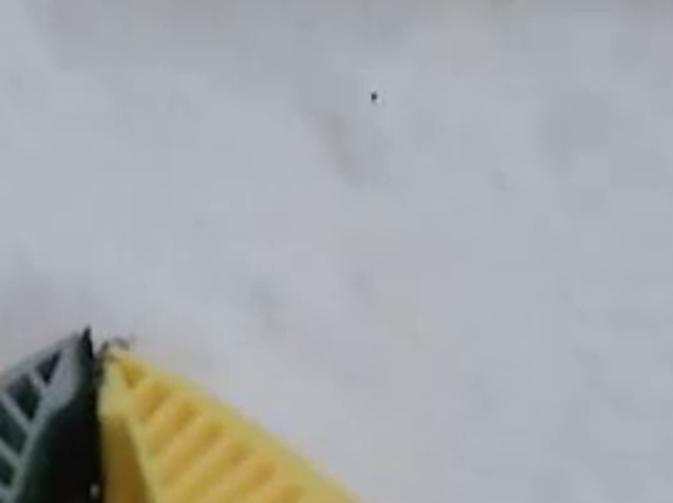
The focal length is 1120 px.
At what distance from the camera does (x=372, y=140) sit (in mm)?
155

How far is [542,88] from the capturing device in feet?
0.505

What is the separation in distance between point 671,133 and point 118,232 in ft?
0.245

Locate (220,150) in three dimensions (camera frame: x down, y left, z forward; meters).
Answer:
(-0.014, 0.016, 0.157)

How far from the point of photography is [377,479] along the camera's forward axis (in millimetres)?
154

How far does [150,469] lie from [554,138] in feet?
0.241

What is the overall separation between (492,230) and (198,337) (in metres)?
0.042

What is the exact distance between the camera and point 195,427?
117 millimetres

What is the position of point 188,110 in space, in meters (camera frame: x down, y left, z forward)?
(-0.020, 0.021, 0.157)

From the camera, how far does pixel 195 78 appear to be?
0.157m

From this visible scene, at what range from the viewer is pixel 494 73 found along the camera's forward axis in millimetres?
155

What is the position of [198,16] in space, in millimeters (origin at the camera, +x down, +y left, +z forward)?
(-34, 19, 157)

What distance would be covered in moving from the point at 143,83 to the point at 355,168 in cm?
3.2

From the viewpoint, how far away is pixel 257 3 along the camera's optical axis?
0.515ft

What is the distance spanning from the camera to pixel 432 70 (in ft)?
0.509

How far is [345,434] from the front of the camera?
154 millimetres
